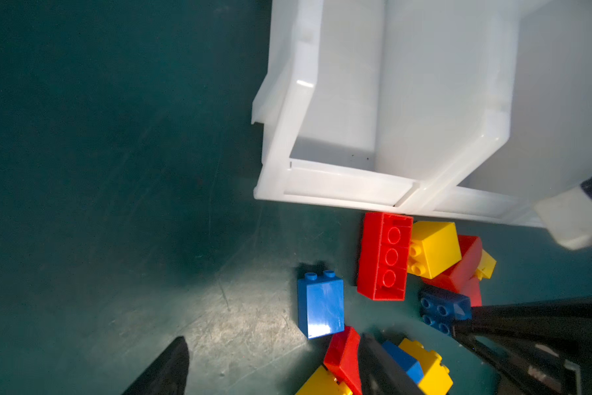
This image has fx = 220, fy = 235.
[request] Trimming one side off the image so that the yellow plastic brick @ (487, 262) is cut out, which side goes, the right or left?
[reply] right
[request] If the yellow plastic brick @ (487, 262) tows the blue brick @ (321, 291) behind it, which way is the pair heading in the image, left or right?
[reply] right
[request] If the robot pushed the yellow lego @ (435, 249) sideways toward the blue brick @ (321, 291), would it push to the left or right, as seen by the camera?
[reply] left
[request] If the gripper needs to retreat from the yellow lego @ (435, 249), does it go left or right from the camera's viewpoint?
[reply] left
